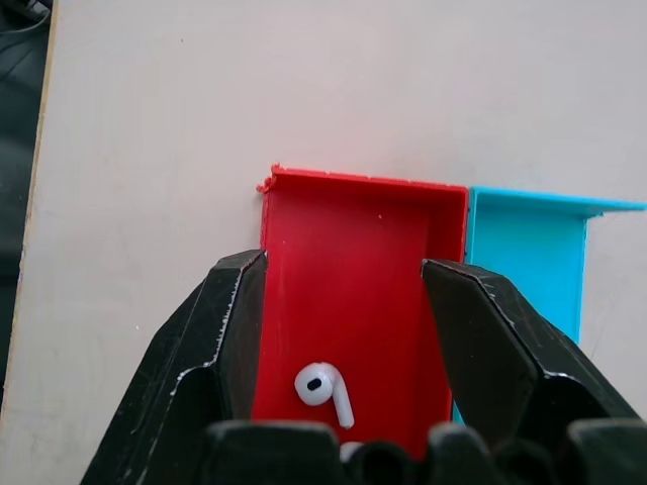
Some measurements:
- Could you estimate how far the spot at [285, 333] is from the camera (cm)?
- 16.8 centimetres
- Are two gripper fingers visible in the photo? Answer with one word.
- Yes
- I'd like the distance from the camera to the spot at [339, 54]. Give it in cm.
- 16.9 centimetres
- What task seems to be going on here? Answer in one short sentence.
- A gripper seems to be picking up or placing a white earbud in a red tray.
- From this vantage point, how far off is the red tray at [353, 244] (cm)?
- 17.2 centimetres
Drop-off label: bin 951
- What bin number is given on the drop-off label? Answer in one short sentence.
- The drop-off label gives bin 951.
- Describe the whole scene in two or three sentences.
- A red open tray sits on a pale surface with a light blue tray beside it on the right. A white earbud lies in the red tray, and another white object is partly hidden near the bottom. Two black gripper fingers reach in from the lower edge of the photo.
